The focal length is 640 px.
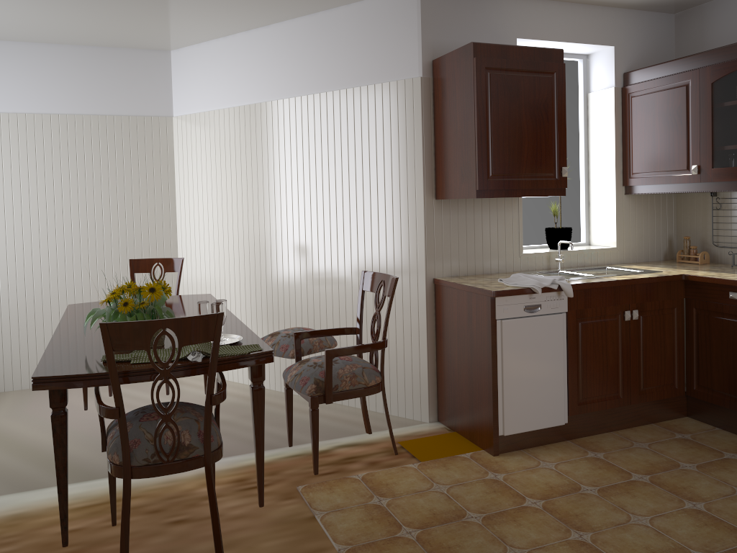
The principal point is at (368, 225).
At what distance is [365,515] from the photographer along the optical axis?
254cm

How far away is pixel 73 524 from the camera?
2.55 metres

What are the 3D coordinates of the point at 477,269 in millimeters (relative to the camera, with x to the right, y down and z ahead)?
(635, 257, 3705)

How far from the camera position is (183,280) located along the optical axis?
4849mm

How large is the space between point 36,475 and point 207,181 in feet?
7.35

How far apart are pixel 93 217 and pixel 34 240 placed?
419 mm

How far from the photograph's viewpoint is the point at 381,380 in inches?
104

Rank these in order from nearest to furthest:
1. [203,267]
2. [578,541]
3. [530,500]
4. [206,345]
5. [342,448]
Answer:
[206,345], [578,541], [530,500], [342,448], [203,267]

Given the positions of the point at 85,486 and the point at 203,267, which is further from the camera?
the point at 203,267

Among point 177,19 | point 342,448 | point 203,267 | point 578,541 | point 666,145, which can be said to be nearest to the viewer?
point 578,541

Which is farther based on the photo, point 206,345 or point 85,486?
point 85,486

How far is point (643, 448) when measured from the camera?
3142mm

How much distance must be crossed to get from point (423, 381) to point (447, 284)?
604mm

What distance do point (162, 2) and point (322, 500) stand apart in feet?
9.31

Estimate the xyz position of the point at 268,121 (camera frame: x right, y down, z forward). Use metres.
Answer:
(-0.67, -0.70, 4.25)

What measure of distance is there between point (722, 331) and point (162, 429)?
9.35ft

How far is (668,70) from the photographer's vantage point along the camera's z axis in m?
3.74

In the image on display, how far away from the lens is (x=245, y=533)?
2448 millimetres

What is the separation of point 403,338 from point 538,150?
1.30 meters

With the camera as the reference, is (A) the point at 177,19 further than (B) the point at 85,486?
Yes

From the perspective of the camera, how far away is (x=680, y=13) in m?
4.18

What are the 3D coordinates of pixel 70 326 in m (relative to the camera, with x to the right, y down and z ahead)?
(-1.27, 0.43, 2.71)

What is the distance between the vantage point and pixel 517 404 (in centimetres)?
312
